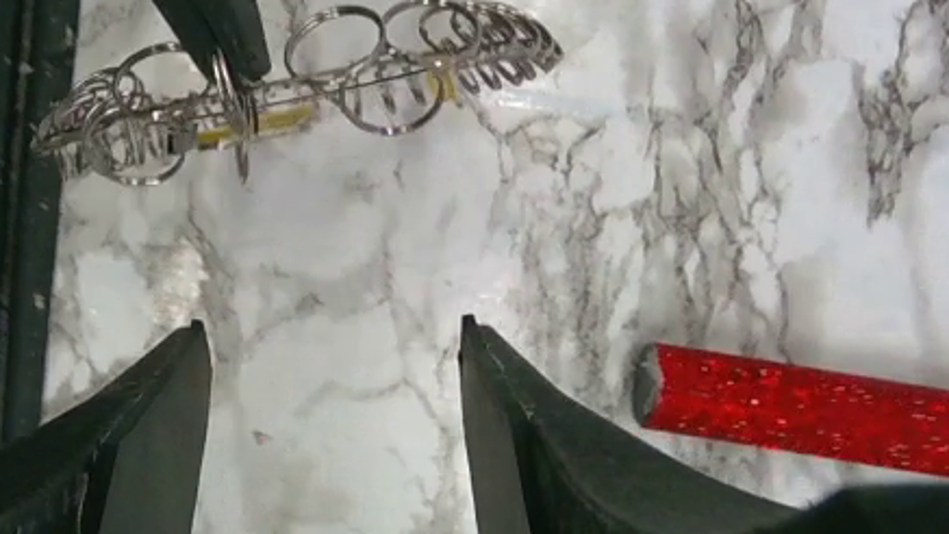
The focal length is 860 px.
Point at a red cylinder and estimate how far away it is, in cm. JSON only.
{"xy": [689, 391], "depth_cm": 36.3}
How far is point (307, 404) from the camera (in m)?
0.409
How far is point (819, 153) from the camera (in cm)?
38.8
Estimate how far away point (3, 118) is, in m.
0.406
